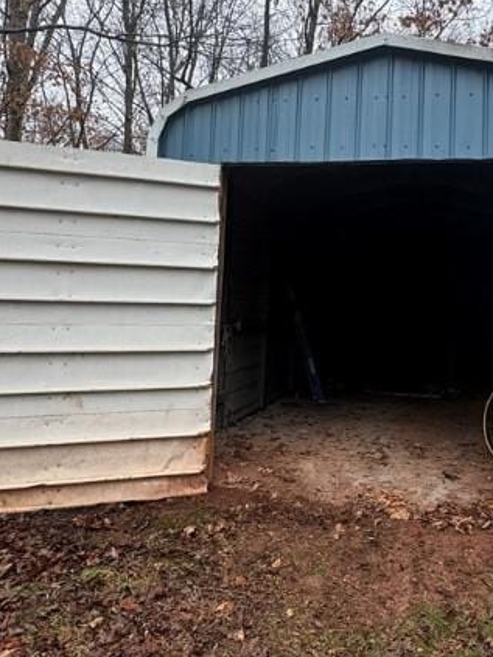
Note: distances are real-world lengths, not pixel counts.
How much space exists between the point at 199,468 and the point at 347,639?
175 cm

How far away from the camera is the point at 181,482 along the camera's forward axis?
4182 mm

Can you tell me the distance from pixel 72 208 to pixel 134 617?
7.69 ft

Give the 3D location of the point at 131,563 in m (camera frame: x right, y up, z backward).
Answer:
(-0.59, -1.23, -3.40)

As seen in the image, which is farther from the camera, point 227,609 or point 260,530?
point 260,530

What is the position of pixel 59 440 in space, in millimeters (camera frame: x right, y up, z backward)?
(-1140, -667, -3918)

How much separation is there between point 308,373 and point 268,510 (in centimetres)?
390

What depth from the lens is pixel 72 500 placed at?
399cm

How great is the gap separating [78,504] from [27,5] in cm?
818

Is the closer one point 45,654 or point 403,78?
point 45,654

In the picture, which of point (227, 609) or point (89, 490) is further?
point (89, 490)

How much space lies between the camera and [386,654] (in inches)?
101

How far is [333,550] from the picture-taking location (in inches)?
136

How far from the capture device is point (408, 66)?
3764 mm

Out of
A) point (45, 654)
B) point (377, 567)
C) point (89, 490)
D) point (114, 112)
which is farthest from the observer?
point (114, 112)

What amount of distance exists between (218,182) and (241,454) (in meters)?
2.45

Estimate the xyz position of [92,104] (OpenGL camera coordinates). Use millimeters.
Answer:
(-2904, 4307, -10977)

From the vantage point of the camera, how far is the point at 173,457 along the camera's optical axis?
13.6 feet

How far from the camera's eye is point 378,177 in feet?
24.0

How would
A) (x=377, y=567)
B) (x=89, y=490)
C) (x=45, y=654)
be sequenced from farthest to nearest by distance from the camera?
(x=89, y=490), (x=377, y=567), (x=45, y=654)

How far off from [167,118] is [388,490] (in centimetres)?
333

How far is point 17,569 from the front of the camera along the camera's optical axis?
133 inches

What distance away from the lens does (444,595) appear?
9.61 ft
